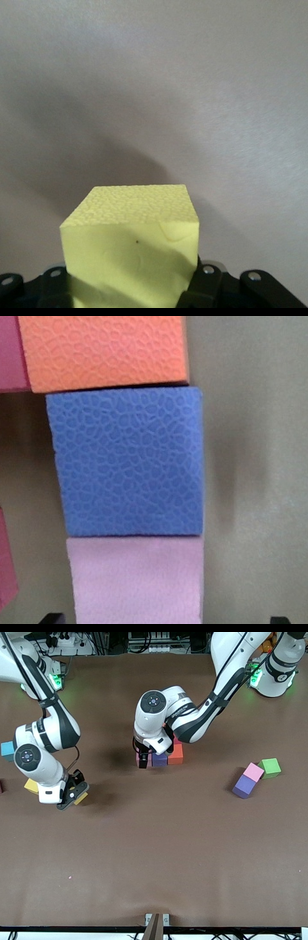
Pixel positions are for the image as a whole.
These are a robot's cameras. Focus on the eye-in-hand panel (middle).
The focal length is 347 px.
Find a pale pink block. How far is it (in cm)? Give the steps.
Pixel: (137, 594)
Endpoints: (74, 596), (202, 596)
Apparent span = 202 - 74 = 128 px
Real span ≈ 5.7 cm
Distance = focal length * real span / apparent span = 347 * 5.7 / 128 = 15.5 cm
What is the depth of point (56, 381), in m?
0.128
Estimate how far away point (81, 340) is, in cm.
12.3
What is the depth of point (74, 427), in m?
0.133
